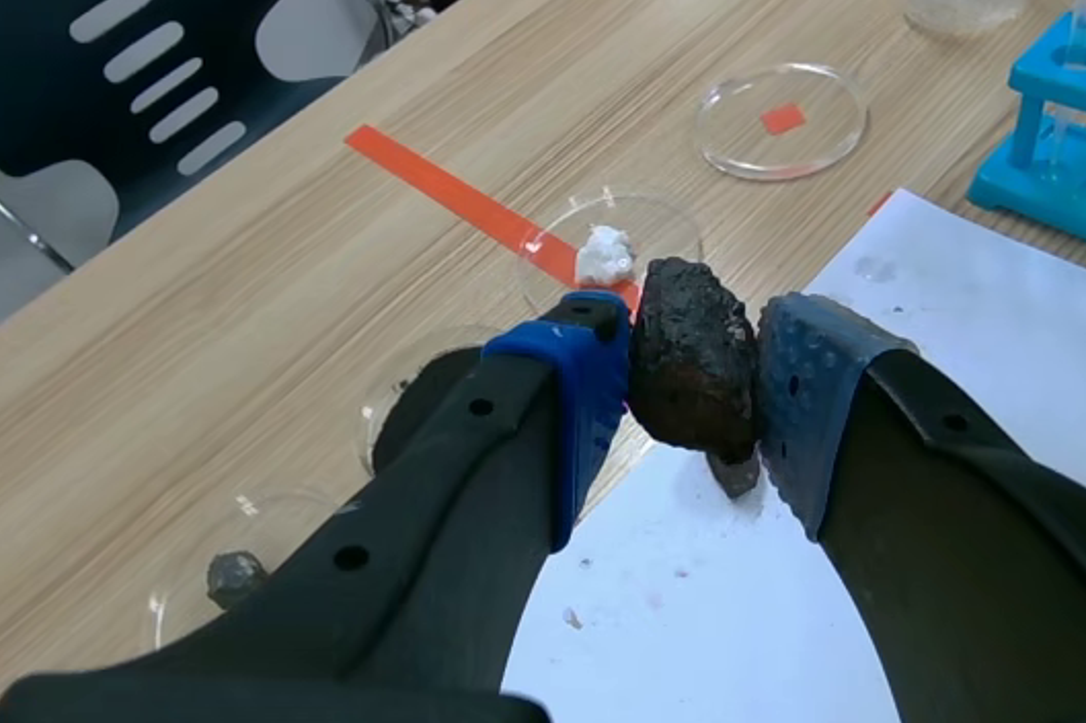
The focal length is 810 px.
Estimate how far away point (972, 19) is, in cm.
44.5
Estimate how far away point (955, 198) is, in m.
0.38
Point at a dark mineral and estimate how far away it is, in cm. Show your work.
Position in the image: (694, 354)
Endpoints: (631, 363), (756, 363)
Size in pixels = 756 - 631 = 125 px
Physical size ≈ 2.0 cm
Depth = focal length * physical size / size in pixels = 810 * 2.0 / 125 = 13.0 cm
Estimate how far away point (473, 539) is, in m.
0.09
